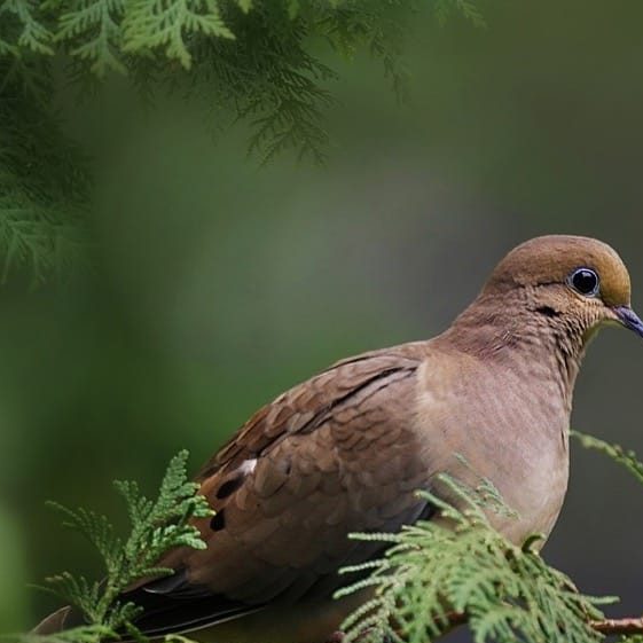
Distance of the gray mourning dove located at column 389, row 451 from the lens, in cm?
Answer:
65.2 centimeters.
